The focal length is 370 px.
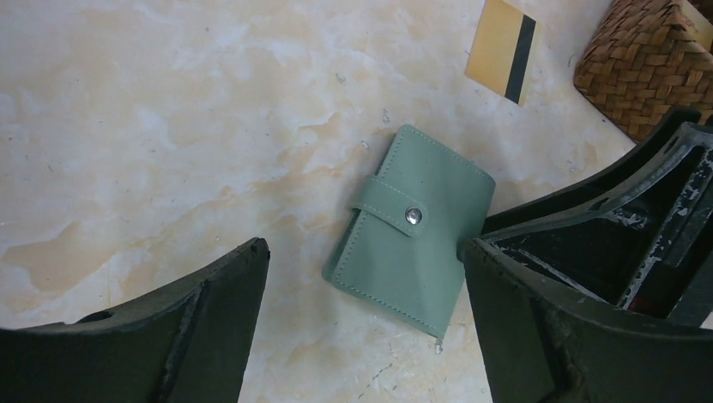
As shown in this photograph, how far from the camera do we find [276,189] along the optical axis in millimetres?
211

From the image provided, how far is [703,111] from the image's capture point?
0.837ft

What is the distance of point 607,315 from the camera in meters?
0.073

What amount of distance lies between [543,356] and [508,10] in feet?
0.982

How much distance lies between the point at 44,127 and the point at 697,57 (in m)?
0.383

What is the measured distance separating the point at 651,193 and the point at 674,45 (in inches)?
6.58

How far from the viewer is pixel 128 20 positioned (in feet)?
0.679

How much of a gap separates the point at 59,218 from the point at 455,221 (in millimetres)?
203

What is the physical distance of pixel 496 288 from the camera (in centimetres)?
11.2

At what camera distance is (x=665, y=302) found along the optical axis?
0.485 ft

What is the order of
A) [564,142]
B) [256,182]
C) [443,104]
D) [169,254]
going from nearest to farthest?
[169,254]
[256,182]
[443,104]
[564,142]

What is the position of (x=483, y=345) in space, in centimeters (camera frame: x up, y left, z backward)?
(-4.9, -4.3, -12.4)

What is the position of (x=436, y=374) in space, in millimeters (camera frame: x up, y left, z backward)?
(-101, -47, -215)

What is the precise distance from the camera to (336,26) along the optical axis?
9.68 inches

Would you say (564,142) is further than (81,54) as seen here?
Yes

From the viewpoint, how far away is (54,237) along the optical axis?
0.175 m

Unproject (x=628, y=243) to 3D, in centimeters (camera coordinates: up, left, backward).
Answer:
(-1.8, -11.7, -15.5)

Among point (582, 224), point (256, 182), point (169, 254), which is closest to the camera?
point (582, 224)

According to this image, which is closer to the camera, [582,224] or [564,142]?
[582,224]

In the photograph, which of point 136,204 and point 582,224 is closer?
point 582,224

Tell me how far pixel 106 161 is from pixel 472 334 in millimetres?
226

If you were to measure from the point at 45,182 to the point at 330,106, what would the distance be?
15.2 centimetres

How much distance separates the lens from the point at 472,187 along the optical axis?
226 mm
